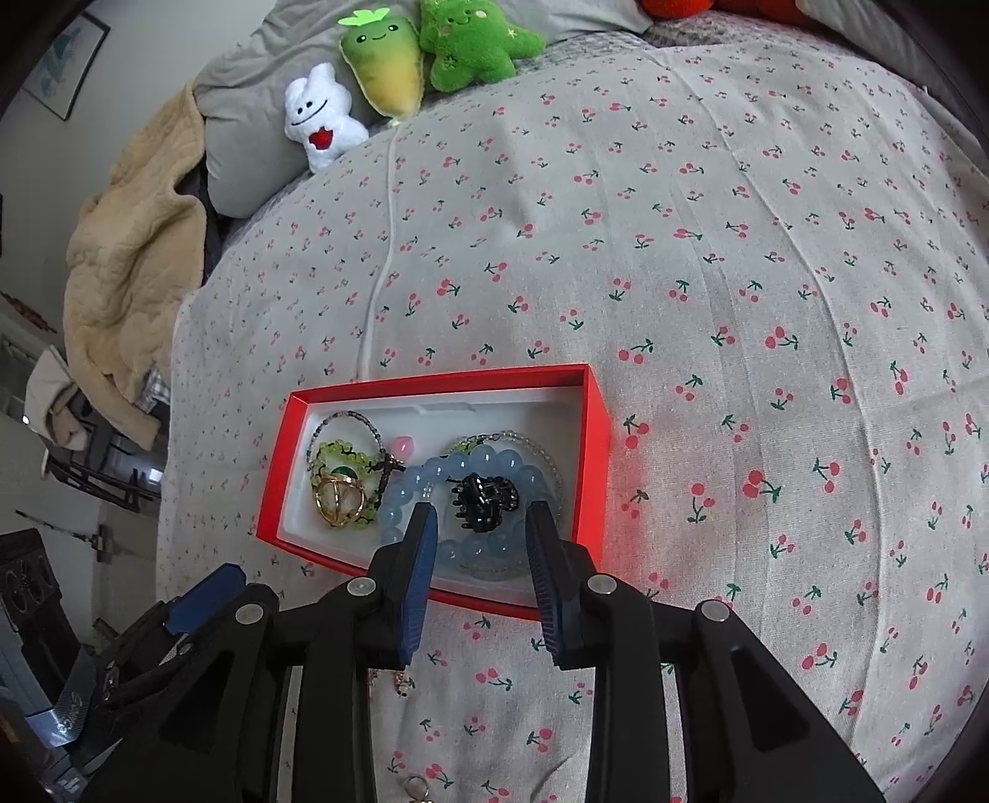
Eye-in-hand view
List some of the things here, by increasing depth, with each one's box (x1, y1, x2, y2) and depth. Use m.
1. light blue bead bracelet: [376, 444, 558, 581]; 0.142 m
2. red box: [257, 364, 611, 620]; 0.160 m
3. pink bead: [391, 435, 414, 463]; 0.177 m
4. gold ring-shaped jewelry: [313, 473, 368, 528]; 0.186 m

